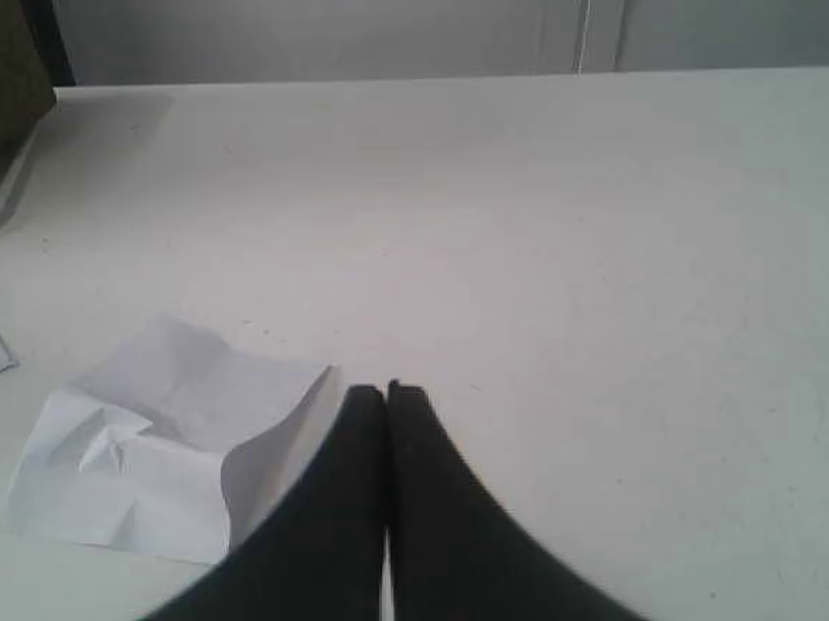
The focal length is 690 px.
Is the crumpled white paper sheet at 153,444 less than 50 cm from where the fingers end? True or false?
True.

